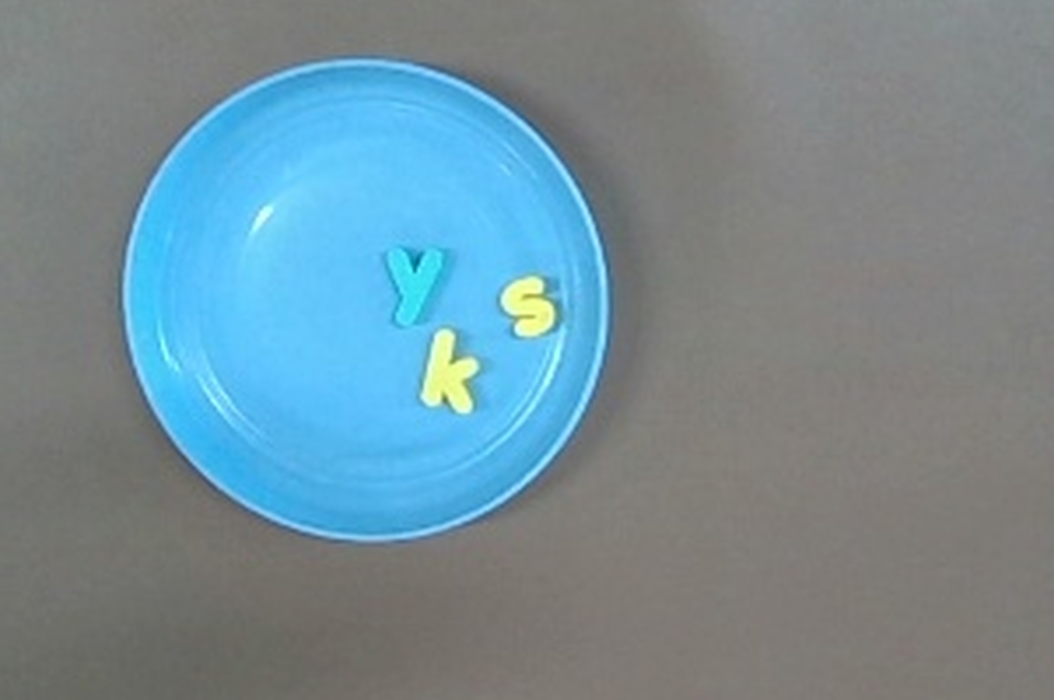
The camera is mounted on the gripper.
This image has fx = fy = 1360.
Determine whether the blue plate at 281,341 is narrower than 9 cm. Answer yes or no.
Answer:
No.
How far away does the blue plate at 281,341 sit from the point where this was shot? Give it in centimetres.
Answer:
57.4
